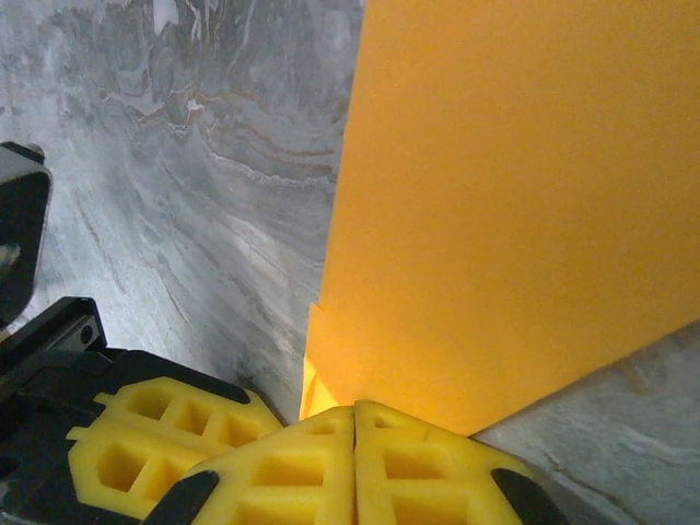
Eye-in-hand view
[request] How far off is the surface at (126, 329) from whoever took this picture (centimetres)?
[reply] 26.3 centimetres
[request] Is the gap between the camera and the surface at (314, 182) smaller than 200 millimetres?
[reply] yes
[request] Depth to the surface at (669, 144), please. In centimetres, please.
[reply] 4.7 centimetres
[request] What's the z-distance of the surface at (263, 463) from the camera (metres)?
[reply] 0.069 metres
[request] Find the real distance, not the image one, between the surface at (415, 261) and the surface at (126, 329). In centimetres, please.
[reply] 24.4 centimetres
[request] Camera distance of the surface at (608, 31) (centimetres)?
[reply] 4.9 centimetres
